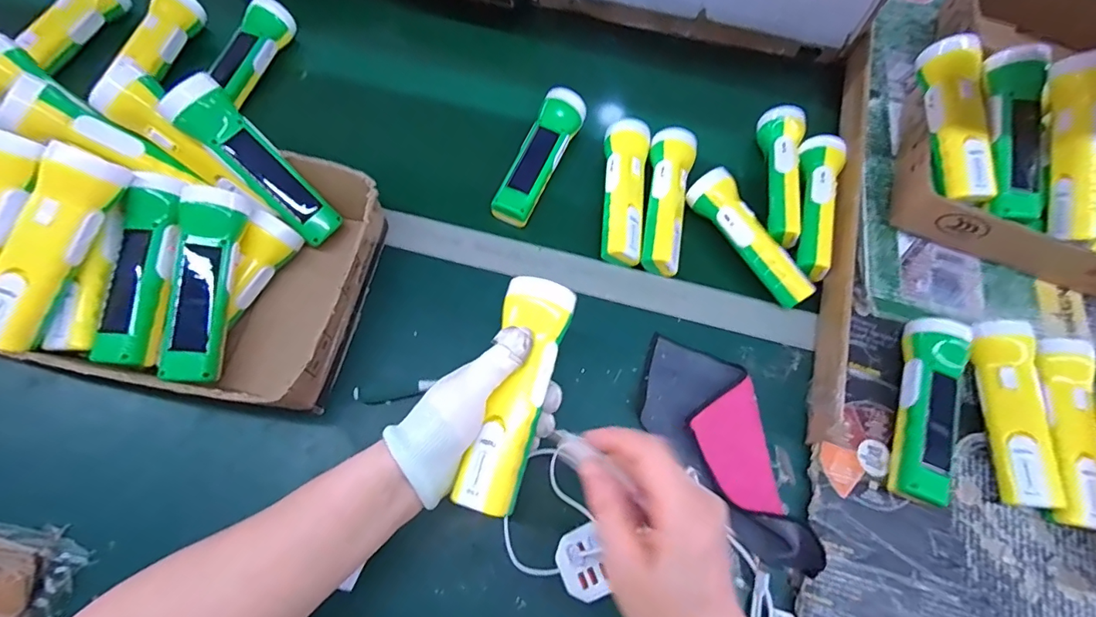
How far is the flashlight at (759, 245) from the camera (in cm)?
53.0
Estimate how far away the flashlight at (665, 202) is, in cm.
54.4
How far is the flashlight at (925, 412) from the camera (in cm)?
45.7
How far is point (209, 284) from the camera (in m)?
0.41
